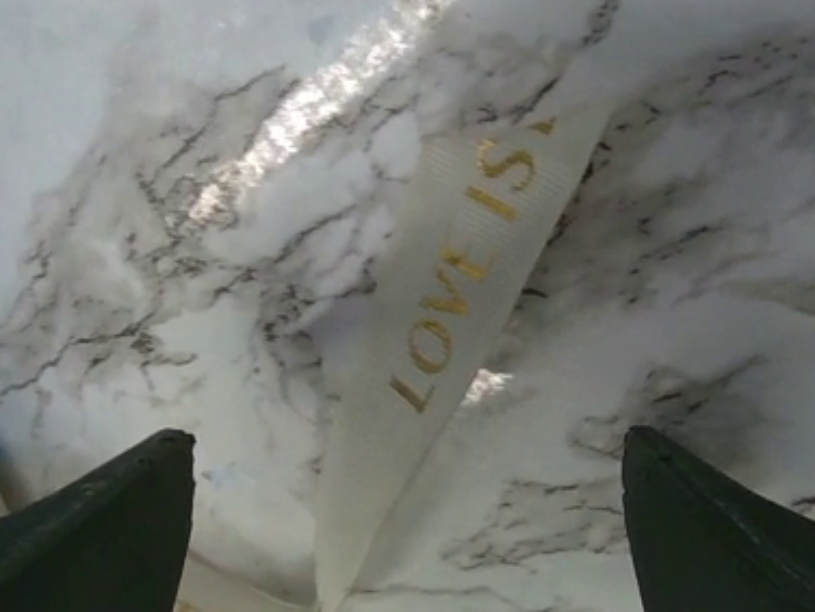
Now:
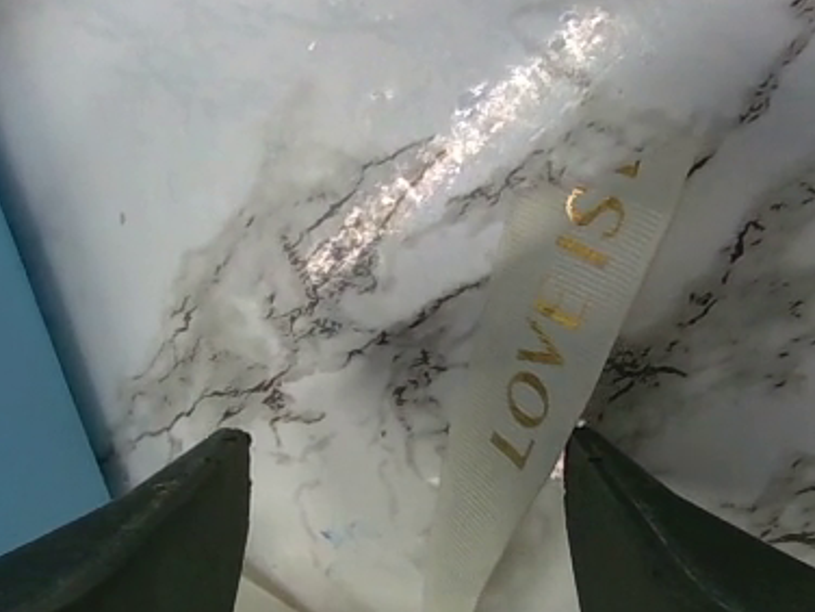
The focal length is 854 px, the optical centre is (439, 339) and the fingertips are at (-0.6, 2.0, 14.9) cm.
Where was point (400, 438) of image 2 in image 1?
[273, 374]
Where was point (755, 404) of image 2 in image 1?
[611, 320]
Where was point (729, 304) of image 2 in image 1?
[582, 225]
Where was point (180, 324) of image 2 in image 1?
[38, 270]
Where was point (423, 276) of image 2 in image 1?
[285, 210]
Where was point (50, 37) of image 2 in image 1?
out of view
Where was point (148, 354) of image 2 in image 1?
[6, 304]
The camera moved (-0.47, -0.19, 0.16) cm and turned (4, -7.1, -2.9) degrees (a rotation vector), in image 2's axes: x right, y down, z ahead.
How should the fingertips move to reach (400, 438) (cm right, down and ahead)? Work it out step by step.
Same point in image 1: (273, 374)
Lens distortion: small
Without the rotation = (273, 374) rotated by (-4, 7.1, 2.9) degrees = (377, 427)
Disparity in x = 377 - 400 = -23 px
Pixels from centre = 377 - 439 = -62 px
Depth = (focal length * move right - pixels from centre * move ahead) / disparity = (854 * (-0.47) - (-62) * 0.16) / (-23) = (-401.38 - (-9.92)) / (-23) = -391.46 / (-23) = 17.0 cm
Right of the camera = (x - centre x) * depth / focal length = (400 - 439) * 17.0 / 854 = -0.8 cm
Down from the camera = (y - centre y) * depth / focal length = (438 - 339) * 17.0 / 854 = 2.0 cm
From the fingertips = (right, down, depth) - fingertips = (-0.8, 2.0, 17.0) - (-0.6, 2.0, 14.9) = (-0.2, 0.0, 2.1) cm
Is that point where the fingertips would close? maybe
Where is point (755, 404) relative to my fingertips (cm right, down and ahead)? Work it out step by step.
Same point in image 1: (611, 320)
Lens distortion: small
Without the rotation = (611, 320) rotated by (-4, 7.1, 2.9) degrees = (724, 392)
Disparity in x = 724 - 755 = -31 px
Pixels from centre = 724 - 439 = 285 px
Depth = (focal length * move right - pixels from centre * move ahead) / disparity = (854 * (-0.47) - 285 * 0.16) / (-31) = (-401.38 - 45.6) / (-31) = -446.98 / (-31) = 14.4 cm
Right of the camera = (x - centre x) * depth / focal length = (755 - 439) * 14.4 / 854 = 5.3 cm
Down from the camera = (y - centre y) * depth / focal length = (404 - 339) * 14.4 / 854 = 1.1 cm
From the fingertips = (right, down, depth) - fingertips = (5.3, 1.1, 14.4) - (-0.6, 2.0, 14.9) = (5.9, -0.9, -0.5) cm
Is that point where the fingertips would close? no
